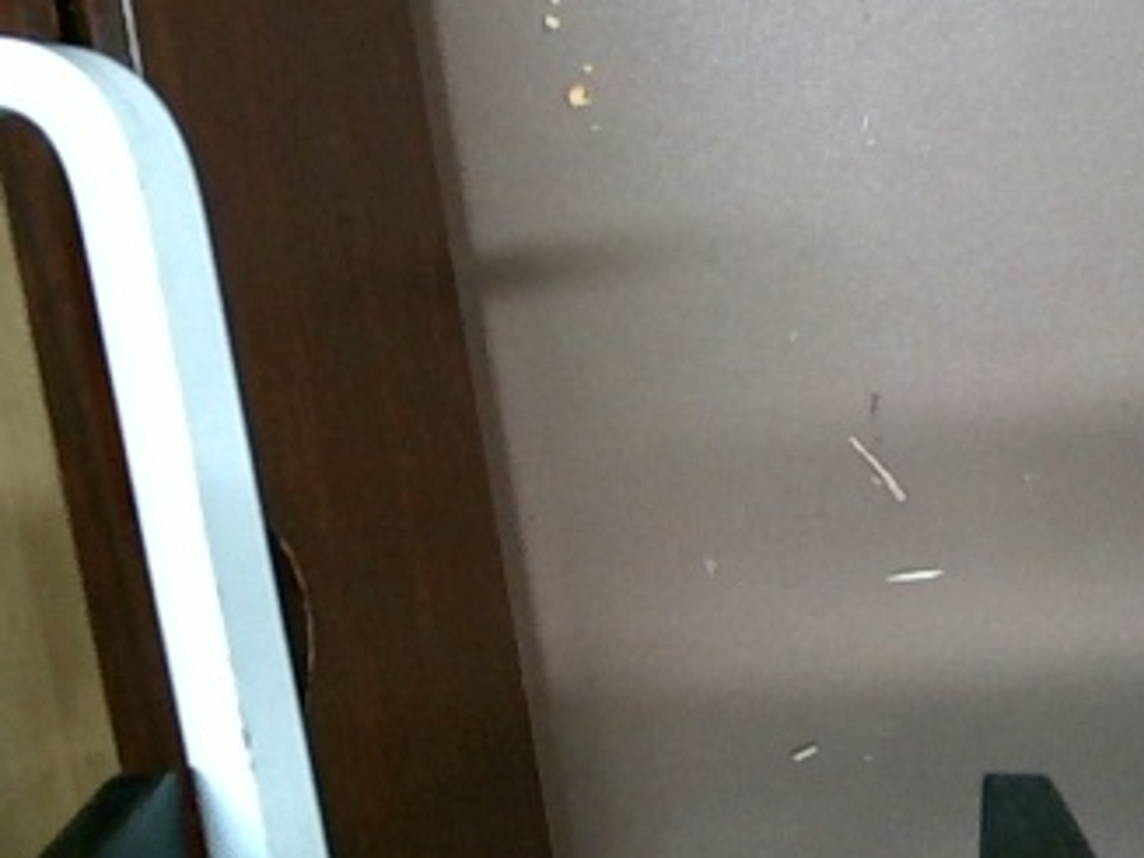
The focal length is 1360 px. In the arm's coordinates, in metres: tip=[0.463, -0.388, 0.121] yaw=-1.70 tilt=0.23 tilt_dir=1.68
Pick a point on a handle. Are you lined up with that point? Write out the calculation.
Handle: at (169, 460)
Going straight down, the gripper lands at: (756, 502)
Offset right in the picture: about -0.039 m
Offset up in the picture: about 0.047 m
Picture right, in the arm's axes = (cos(yaw), sin(yaw)) = (cos(-1.70), sin(-1.70)) = (-0.129, -0.992)
Picture up, in the arm's axes = (-sin(yaw), cos(yaw)) = (0.992, -0.129)
Move = offset right * picture right + offset up * picture up = -0.039 * (-0.129, -0.992) + 0.047 * (0.992, -0.129) = (0.052, 0.033) m
New position = tip + move = (0.463, -0.388) + (0.052, 0.033) = (0.515, -0.355) m
Length of the move = sqrt(0.052^2 + 0.033^2) = 0.062 m
Lined up (within 0.02 m)? 0.062 >= 0.02, so no
